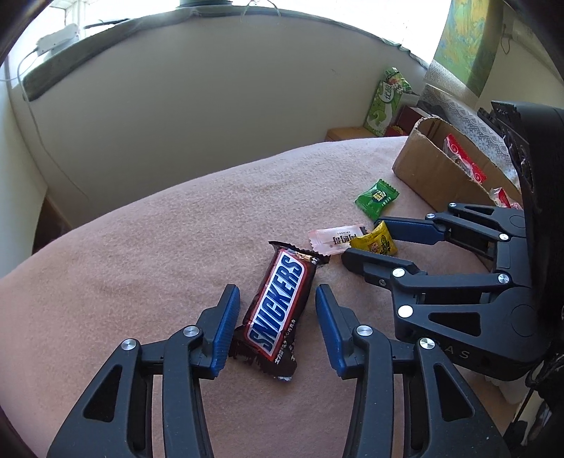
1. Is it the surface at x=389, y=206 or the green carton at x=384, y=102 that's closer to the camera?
surface at x=389, y=206
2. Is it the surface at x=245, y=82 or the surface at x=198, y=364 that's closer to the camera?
surface at x=198, y=364
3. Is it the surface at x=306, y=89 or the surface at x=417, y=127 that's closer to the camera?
surface at x=417, y=127
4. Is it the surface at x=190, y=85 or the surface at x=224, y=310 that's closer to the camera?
surface at x=224, y=310
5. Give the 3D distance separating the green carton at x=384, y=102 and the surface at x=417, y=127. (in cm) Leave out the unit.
73.1
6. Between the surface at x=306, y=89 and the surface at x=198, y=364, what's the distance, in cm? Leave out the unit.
71.7
